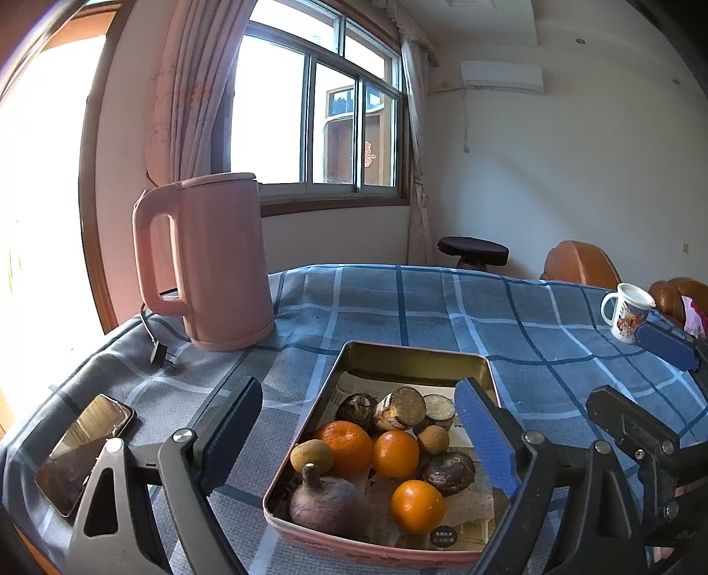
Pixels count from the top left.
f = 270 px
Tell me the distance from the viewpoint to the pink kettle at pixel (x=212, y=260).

Approximately 29.8 cm.

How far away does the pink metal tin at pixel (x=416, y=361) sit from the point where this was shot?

Approximately 27.9 cm.

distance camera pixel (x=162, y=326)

Approximately 33.8 cm.

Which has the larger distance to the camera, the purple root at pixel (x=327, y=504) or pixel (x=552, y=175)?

Pixel (x=552, y=175).

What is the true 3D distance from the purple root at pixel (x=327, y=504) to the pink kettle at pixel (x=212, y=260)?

Approximately 29.0 cm.

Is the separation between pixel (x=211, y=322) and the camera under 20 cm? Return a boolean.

False

